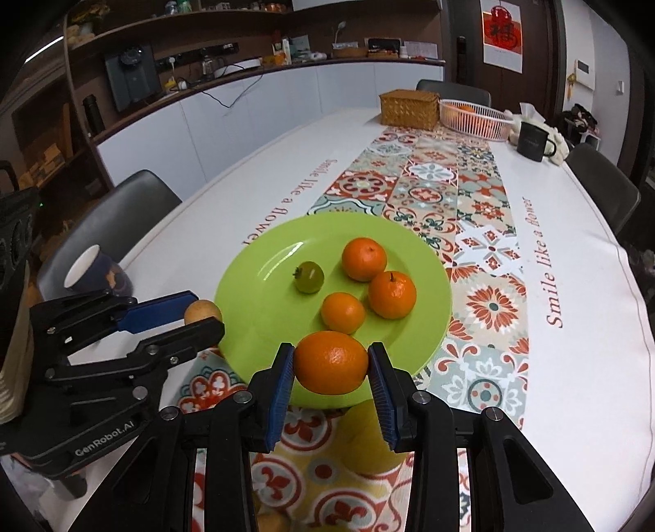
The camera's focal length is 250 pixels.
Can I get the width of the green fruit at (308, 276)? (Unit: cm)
Roughly 2.7cm.
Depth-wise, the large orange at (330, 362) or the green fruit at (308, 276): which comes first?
I'd say the large orange.
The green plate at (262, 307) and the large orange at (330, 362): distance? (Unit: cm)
Somewhere around 14.3cm.
